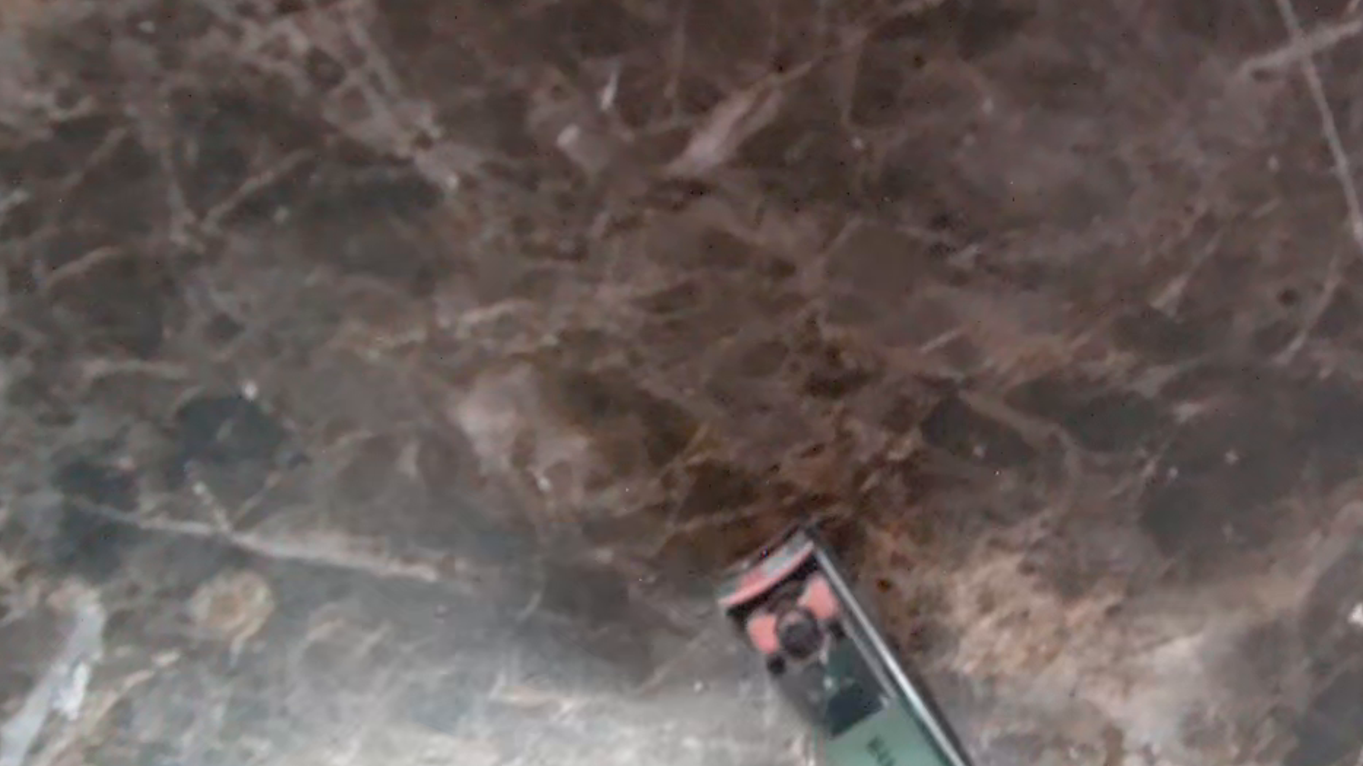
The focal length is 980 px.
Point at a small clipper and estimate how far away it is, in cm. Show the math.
Location: (804, 622)
Edge pixels: (834, 765), (928, 699)
Apparent span = sqrt((928 - 834)^2 + (765 - 699)^2) = 115 px
True span: about 1.3 cm
Distance = focal length * true span / apparent span = 980 * 1.3 / 115 = 11.1 cm
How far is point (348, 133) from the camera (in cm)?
9.9
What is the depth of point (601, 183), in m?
0.103
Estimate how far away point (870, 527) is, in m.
0.115
